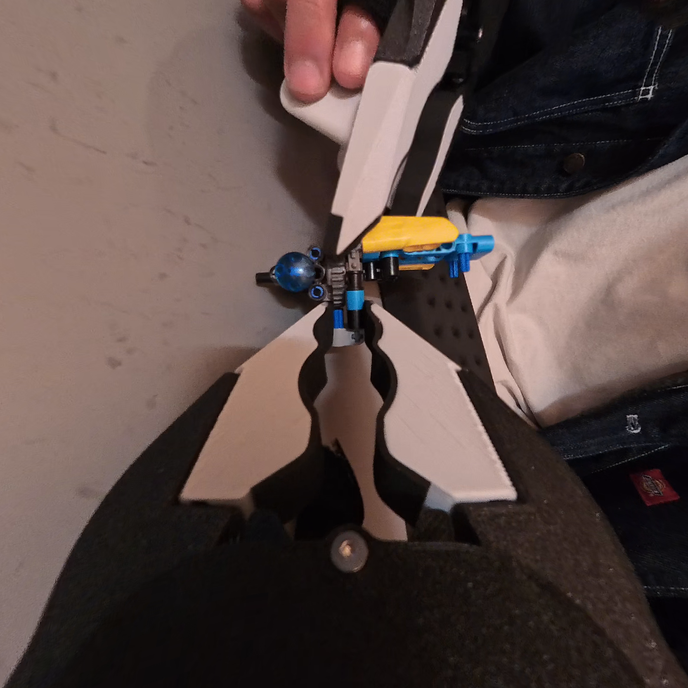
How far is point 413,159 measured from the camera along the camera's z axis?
173 millimetres

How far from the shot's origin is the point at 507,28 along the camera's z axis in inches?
11.89

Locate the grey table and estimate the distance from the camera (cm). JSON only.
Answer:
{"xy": [85, 197], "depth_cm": 11.9}

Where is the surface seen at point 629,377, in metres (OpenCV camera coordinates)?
(0.262, 0.031, 0.296)

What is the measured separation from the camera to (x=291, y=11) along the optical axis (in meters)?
0.118

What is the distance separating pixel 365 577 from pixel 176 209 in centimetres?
14.7

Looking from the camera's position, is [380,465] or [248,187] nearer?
[380,465]

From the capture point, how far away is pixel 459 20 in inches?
5.22

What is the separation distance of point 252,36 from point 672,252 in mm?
361

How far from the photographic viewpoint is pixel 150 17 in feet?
0.516

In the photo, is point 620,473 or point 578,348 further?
point 578,348

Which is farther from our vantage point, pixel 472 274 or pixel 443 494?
pixel 472 274

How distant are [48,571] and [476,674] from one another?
0.106 metres

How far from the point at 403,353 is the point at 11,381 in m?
0.110

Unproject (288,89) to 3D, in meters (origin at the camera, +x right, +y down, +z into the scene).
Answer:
(-0.021, -0.098, 0.127)

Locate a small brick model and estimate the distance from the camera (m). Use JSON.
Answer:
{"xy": [370, 260], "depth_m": 0.142}

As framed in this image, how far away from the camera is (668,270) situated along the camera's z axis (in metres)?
0.273

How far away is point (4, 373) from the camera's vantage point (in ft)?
0.308

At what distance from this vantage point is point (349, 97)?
122 mm
